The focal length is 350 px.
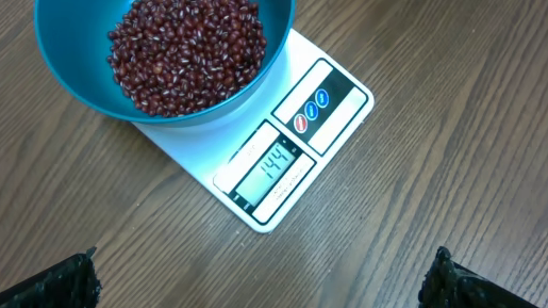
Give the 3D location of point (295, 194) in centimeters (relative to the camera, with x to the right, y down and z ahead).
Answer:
(1.7, 3.2, 27.9)

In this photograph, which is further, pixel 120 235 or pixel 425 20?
pixel 425 20

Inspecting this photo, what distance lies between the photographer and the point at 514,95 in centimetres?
31.4

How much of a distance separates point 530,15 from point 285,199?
295 millimetres

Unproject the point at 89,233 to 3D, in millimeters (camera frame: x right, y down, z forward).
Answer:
(-154, 67, 284)

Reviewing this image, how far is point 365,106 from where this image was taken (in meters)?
0.29

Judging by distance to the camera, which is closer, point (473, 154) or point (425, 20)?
point (473, 154)

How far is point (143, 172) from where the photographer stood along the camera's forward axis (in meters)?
0.30

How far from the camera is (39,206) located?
0.29 meters

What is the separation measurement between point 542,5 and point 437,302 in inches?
14.54

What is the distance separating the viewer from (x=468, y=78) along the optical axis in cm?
31.7

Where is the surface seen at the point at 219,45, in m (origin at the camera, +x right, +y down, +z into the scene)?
(-0.041, -0.082, 0.261)

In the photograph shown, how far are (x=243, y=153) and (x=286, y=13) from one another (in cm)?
11.1

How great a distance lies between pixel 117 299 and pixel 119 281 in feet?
0.04

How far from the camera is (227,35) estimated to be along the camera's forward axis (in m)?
0.26

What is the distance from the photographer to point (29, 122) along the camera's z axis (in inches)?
12.01

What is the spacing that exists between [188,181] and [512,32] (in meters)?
0.33

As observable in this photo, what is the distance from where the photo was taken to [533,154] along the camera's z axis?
0.990 feet

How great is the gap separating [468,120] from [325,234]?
0.16 meters

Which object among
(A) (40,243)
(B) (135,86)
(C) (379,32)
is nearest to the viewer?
(B) (135,86)

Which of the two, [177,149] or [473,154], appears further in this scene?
[473,154]

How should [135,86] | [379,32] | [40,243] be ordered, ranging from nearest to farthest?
[135,86] < [40,243] < [379,32]

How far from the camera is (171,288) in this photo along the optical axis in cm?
27.5
